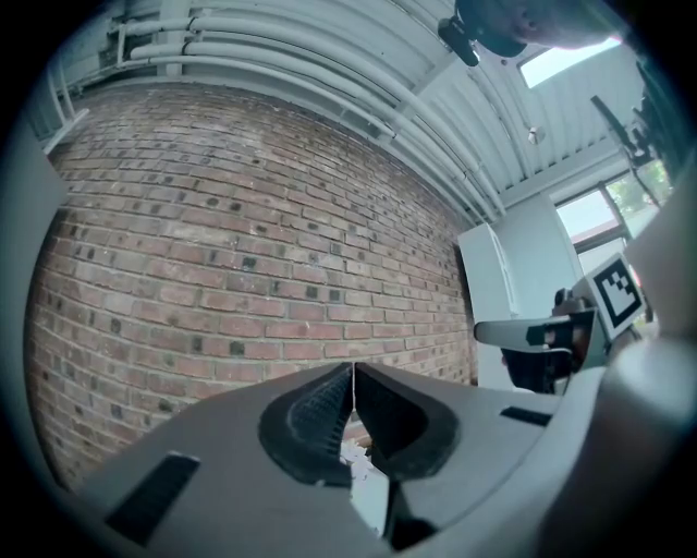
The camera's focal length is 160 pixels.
Is point <455, 277> nearer the camera than point <415, 358> is? Answer: nope
From the camera, how far is point <290, 153>? Report lengths in millimeters. Tell me briefly. Answer: Its depth is about 608 mm.
Depth estimate for point <298, 308>, please. Report lengths in millimeters. Tell me briefly. Answer: 468 mm.
Point <317, 274> or point <233, 251>, farther from camera? Tell me briefly. Answer: It's point <317, 274>.
So how far away from us is point <400, 227> in this picture? Report lengths in millimeters. Tell me briefly. Answer: Point <400, 227> sits about 862 mm away.
Based on this photo, what's the distance between point <455, 277> and point <317, 274>? Report lengths in millimeters. Tell me briefly. Answer: It's about 1041 mm.
